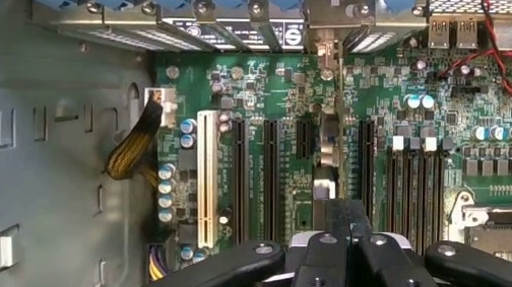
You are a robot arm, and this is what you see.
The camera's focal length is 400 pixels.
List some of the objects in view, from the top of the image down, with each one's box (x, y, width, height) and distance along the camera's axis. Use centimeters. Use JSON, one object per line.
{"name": "beige expansion slot", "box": [197, 111, 21, 136], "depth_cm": 24.9}
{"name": "blue capacitor", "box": [180, 119, 17, 15], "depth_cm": 25.6}
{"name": "black memory slot", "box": [231, 120, 19, 124], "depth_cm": 25.8}
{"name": "black memory slot", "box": [263, 120, 18, 121], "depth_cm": 25.7}
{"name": "black memory slot", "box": [358, 121, 17, 101], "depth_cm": 25.7}
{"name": "blue capacitor", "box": [180, 134, 15, 15], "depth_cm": 25.6}
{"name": "black memory slot", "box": [385, 148, 14, 84], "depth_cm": 26.2}
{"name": "black memory slot", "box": [401, 151, 13, 90], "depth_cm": 25.9}
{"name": "black memory slot", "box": [413, 151, 17, 104], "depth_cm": 26.3}
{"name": "blue capacitor", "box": [180, 246, 14, 15], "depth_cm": 25.6}

